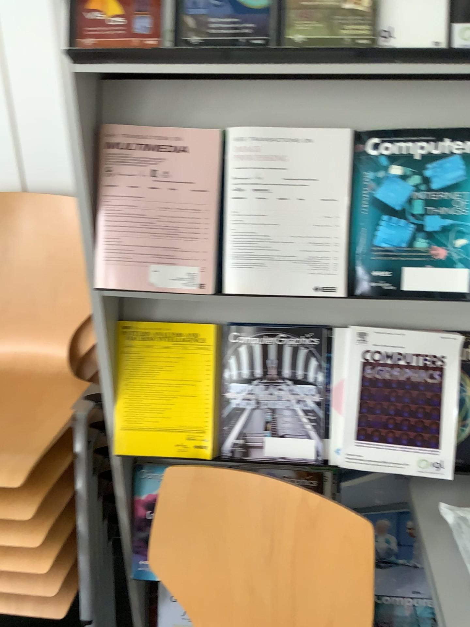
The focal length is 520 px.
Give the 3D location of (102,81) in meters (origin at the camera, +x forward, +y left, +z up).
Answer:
(0.89, 0.22, 0.39)

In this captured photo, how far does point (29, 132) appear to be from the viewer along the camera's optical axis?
4.11ft

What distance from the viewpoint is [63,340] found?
1.31 metres

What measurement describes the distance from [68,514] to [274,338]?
578 mm

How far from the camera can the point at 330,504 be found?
3.00ft

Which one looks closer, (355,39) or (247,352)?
(355,39)

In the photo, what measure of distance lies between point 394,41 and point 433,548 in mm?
834

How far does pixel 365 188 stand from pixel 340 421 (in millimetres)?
449

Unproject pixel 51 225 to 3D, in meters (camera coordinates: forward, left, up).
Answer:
(1.26, 0.44, 0.20)

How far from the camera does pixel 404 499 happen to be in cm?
117

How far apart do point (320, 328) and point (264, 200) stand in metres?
0.30

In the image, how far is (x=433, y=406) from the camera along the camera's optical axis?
1008 mm

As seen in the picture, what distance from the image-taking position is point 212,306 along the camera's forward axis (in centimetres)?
106

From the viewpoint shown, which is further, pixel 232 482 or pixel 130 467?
pixel 130 467

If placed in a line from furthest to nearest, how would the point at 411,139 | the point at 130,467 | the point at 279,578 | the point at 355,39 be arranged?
the point at 130,467 → the point at 279,578 → the point at 411,139 → the point at 355,39

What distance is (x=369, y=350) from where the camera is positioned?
3.32 ft

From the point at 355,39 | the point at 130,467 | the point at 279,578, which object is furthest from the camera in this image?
the point at 130,467

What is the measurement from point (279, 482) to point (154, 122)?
689mm

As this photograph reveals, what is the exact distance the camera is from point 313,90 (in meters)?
0.90

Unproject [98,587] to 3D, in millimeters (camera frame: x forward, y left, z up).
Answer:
(1408, 368, -759)

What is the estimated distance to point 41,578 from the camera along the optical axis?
1.11 meters

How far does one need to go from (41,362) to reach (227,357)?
546 millimetres

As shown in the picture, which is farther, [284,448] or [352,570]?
[284,448]
